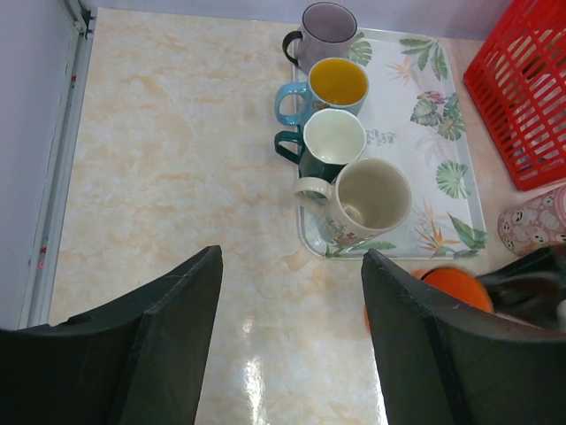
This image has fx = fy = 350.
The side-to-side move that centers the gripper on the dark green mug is 54 mm right.
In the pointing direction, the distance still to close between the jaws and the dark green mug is 285 mm.
